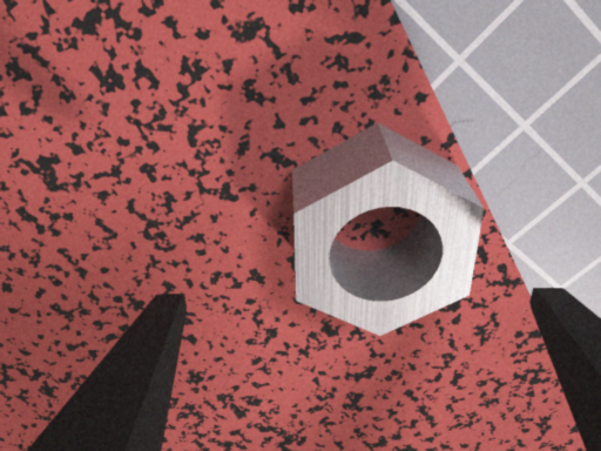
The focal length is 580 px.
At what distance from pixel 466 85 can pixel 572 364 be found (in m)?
0.06

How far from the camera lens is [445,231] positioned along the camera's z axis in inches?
4.71

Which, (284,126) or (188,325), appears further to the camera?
(188,325)

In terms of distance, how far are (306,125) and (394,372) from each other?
8.1cm

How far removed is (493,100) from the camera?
12.8 centimetres

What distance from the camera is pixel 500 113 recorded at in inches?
5.09

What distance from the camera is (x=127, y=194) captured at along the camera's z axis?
0.445 ft

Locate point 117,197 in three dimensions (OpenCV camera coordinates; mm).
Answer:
(-43, -7, 136)

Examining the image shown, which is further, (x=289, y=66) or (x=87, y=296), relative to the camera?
(x=87, y=296)

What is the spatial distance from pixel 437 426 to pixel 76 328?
0.368 ft

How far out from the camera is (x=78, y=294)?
150 millimetres

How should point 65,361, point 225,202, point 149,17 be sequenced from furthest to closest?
1. point 65,361
2. point 225,202
3. point 149,17

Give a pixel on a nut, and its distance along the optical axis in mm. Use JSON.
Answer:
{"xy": [400, 267], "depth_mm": 137}

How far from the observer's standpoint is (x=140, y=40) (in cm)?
11.8

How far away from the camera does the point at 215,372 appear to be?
0.17m

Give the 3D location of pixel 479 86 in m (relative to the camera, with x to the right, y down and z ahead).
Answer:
(0.039, -0.030, 0.126)

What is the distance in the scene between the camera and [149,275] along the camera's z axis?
5.82 inches

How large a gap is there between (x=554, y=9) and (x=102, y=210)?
109mm
